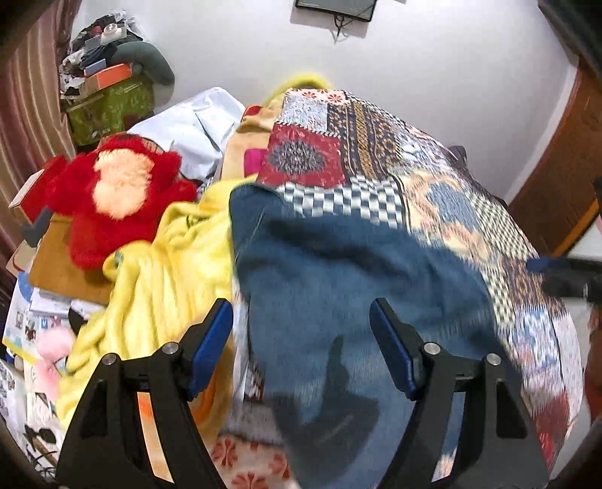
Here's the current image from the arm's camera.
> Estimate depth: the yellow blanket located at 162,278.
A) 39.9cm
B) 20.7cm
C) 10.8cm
B
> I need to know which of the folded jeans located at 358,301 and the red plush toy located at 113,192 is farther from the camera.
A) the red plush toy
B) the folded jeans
A
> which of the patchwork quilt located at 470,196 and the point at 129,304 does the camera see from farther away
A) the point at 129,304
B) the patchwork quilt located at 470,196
B
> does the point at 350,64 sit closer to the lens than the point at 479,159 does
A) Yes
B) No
A
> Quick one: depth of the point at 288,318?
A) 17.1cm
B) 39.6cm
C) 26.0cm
A
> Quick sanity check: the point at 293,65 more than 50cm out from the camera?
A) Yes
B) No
A
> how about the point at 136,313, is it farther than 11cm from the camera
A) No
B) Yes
B
